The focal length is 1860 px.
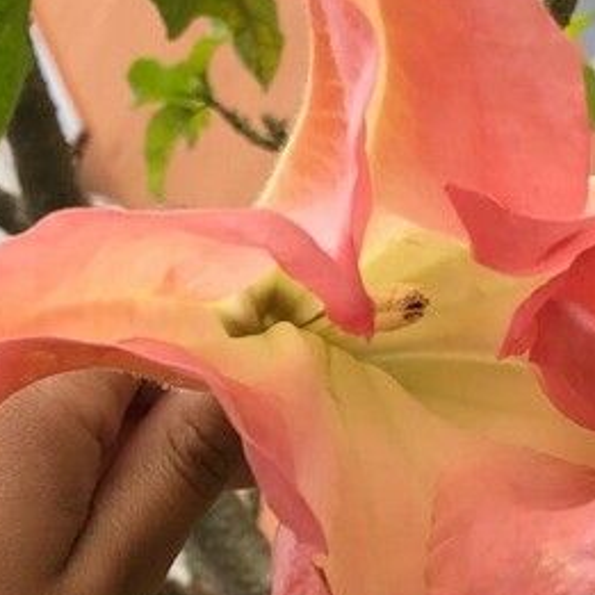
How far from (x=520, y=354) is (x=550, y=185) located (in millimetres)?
33

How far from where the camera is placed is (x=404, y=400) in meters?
0.35

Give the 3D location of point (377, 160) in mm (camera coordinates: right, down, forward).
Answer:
(14, -23, 322)

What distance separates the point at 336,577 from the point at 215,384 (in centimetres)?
4

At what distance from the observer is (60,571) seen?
42 centimetres

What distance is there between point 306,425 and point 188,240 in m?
0.04

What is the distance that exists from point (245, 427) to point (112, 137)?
3030mm

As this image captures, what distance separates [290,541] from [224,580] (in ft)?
1.74

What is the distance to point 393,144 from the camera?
32 centimetres

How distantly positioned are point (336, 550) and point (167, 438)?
93 mm

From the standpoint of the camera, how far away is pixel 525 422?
1.13ft

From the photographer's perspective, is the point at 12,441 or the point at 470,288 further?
the point at 12,441

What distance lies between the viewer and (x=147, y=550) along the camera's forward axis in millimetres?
423

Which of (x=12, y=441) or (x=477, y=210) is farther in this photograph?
(x=12, y=441)

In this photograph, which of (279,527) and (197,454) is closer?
(279,527)

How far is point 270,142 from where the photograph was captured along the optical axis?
1.27m

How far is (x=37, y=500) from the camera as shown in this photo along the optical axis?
42cm

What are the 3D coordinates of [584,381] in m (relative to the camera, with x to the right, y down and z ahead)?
(0.05, 0.01, 0.32)

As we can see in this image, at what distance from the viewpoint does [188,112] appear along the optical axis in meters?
1.40

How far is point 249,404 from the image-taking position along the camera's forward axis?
310 mm

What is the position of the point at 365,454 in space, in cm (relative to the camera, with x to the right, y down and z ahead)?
(1, 3, 34)
